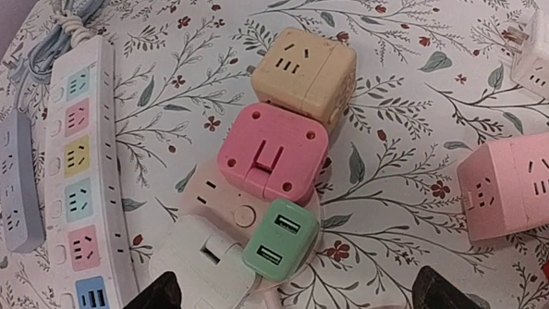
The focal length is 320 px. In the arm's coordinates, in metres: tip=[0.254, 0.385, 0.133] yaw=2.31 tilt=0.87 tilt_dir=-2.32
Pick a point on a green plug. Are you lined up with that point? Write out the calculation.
Green plug: at (275, 251)
Going straight down, the gripper lands at: (313, 275)
Offset right in the picture ≈ -0.015 m
Offset up in the picture ≈ 0.015 m
Picture right, in the arm's axes = (cos(yaw), sin(yaw)) = (cos(2.31), sin(2.31)) = (-0.674, 0.739)
Picture up, in the arm's axes = (-sin(yaw), cos(yaw)) = (-0.739, -0.674)
Move = offset right * picture right + offset up * picture up = -0.015 * (-0.674, 0.739) + 0.015 * (-0.739, -0.674) = (-0.001, -0.021) m
Target = tip + move = (0.254, 0.385) + (-0.001, -0.021) = (0.253, 0.364) m
Length of the move = sqrt((-0.001)^2 + (-0.021)^2) = 0.021 m
Lined up (within 0.02 m)? 0.021 >= 0.02, so no
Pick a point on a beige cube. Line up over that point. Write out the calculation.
Beige cube: at (304, 77)
Going straight down, the gripper lands at: (313, 275)
Offset right in the picture ≈ 0.002 m
Offset up in the picture ≈ 0.123 m
Picture right, in the arm's axes = (cos(yaw), sin(yaw)) = (cos(2.31), sin(2.31)) = (-0.674, 0.739)
Picture up, in the arm's axes = (-sin(yaw), cos(yaw)) = (-0.739, -0.674)
Move = offset right * picture right + offset up * picture up = 0.002 * (-0.674, 0.739) + 0.123 * (-0.739, -0.674) = (-0.092, -0.081) m
Target = tip + move = (0.254, 0.385) + (-0.092, -0.081) = (0.162, 0.304) m
Length of the move = sqrt((-0.092)^2 + (-0.081)^2) = 0.123 m
Lined up before moving (within 0.02 m)? 0.123 >= 0.02, so no
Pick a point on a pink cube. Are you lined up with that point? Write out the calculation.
Pink cube: at (514, 179)
Going straight down, the gripper lands at: (313, 275)
Offset right in the picture ≈ 0.126 m
Offset up in the picture ≈ 0.042 m
Picture right, in the arm's axes = (cos(yaw), sin(yaw)) = (cos(2.31), sin(2.31)) = (-0.674, 0.739)
Picture up, in the arm's axes = (-sin(yaw), cos(yaw)) = (-0.739, -0.674)
Move = offset right * picture right + offset up * picture up = 0.126 * (-0.674, 0.739) + 0.042 * (-0.739, -0.674) = (-0.116, 0.065) m
Target = tip + move = (0.254, 0.385) + (-0.116, 0.065) = (0.138, 0.450) m
Length of the move = sqrt((-0.116)^2 + 0.065^2) = 0.133 m
Lined up (within 0.02 m)? 0.133 >= 0.02, so no
